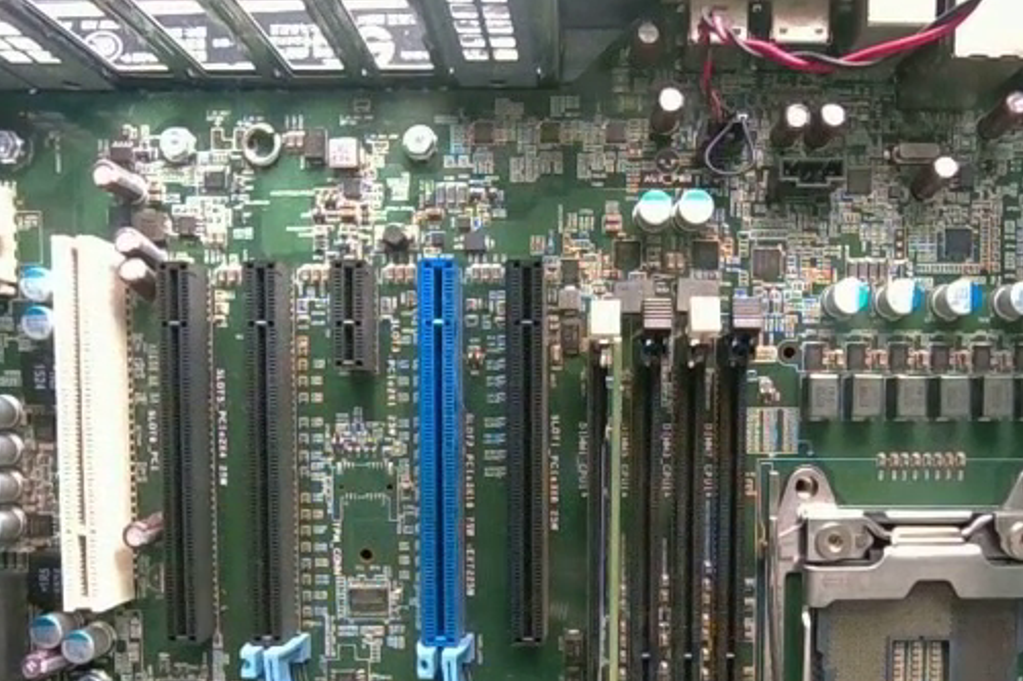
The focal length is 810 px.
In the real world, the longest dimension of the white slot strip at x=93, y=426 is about 0.087 meters.
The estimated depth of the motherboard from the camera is 0.200 meters.
